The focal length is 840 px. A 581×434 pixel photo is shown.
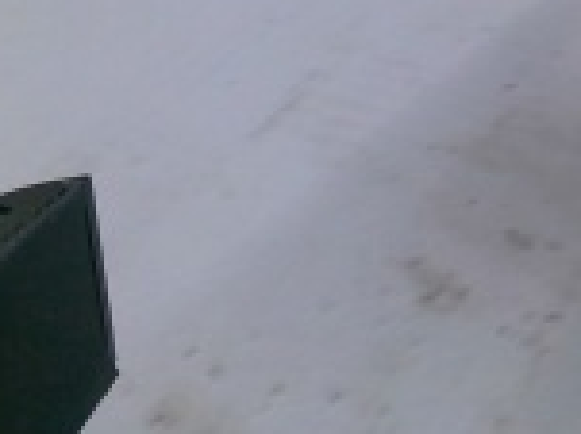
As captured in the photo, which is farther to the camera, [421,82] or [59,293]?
[421,82]

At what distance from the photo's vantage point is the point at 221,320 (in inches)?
8.69

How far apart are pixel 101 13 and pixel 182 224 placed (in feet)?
0.49

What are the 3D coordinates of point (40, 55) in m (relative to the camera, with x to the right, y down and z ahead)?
(-0.094, -0.062, 0.337)

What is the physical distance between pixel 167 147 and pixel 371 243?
8.3cm

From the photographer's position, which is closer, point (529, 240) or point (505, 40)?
point (529, 240)

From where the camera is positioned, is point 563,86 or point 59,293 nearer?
point 59,293

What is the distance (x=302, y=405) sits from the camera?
0.647ft

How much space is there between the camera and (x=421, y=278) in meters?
0.23

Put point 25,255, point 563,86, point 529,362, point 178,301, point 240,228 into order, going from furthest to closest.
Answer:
1. point 563,86
2. point 240,228
3. point 178,301
4. point 529,362
5. point 25,255

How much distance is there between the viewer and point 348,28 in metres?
0.34

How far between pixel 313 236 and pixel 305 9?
0.15 m

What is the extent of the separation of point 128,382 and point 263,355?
0.03 metres

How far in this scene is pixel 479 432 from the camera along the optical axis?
0.19m

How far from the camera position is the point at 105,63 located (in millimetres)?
330

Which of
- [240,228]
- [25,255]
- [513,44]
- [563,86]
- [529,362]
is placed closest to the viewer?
[25,255]

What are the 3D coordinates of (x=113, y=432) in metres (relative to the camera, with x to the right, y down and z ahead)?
(-0.039, 0.048, 0.196)

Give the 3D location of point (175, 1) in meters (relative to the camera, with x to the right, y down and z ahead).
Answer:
(-0.048, -0.093, 0.369)

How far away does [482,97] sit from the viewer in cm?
29.4

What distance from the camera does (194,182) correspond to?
0.27 m

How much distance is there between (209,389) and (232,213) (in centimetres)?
6.5

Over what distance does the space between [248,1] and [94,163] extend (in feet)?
0.40

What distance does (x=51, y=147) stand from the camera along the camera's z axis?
0.29 metres
